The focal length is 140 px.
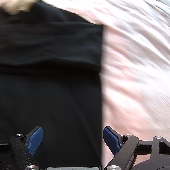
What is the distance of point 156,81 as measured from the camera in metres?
0.301

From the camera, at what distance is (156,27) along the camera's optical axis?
0.454m

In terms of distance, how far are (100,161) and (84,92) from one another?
0.122 metres

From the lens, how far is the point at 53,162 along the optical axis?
17.5cm

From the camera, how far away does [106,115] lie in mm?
232

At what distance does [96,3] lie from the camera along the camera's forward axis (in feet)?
1.457

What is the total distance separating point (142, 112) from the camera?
0.788 ft

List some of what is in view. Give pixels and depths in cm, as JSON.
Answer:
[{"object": "black garment", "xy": [17, 78], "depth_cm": 23.7}]

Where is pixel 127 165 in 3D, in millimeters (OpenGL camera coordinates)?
(22, -40, -59)

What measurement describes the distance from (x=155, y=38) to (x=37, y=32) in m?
0.366

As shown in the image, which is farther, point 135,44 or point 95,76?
point 135,44

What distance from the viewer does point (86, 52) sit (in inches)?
11.59

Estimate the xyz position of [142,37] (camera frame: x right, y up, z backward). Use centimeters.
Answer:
(17.8, 14.8, -38.6)

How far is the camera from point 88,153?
7.64 inches

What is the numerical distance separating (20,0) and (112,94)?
357 mm

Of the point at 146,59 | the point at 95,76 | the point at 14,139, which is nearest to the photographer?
the point at 14,139

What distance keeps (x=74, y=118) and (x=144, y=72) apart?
0.678ft

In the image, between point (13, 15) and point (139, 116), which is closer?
point (139, 116)
